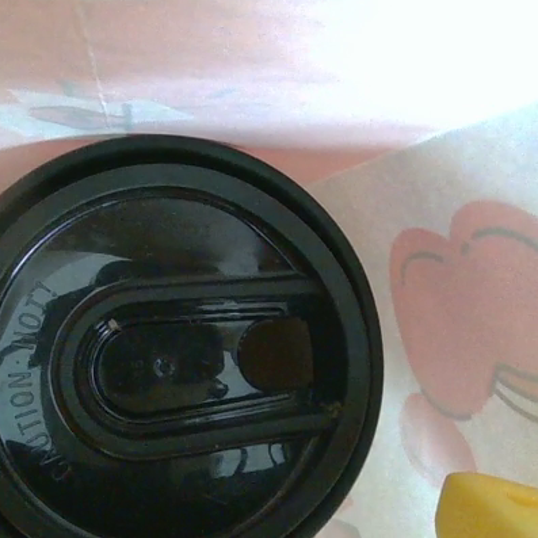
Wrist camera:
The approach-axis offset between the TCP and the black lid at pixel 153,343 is 0.8 in.
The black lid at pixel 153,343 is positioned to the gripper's left.
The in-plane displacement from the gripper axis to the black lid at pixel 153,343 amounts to 0.5 in to the left and 0.8 in up.
